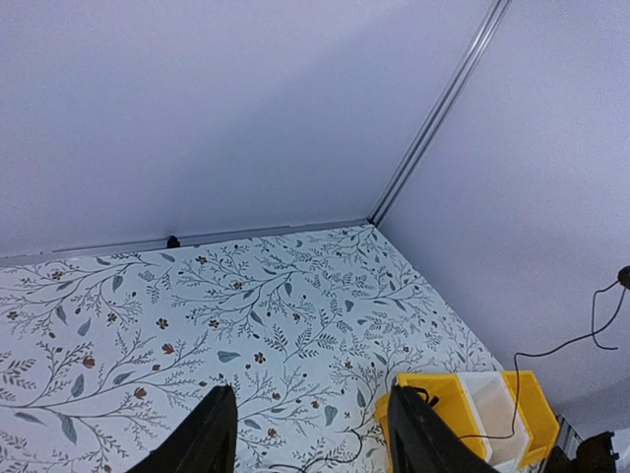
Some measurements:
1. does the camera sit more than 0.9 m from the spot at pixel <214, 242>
No.
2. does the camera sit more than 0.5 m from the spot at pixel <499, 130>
Yes.
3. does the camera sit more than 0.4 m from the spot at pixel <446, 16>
Yes.
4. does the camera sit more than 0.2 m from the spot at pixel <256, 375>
Yes.
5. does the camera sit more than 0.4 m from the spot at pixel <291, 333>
Yes.
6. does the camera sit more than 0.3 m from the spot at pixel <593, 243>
Yes.
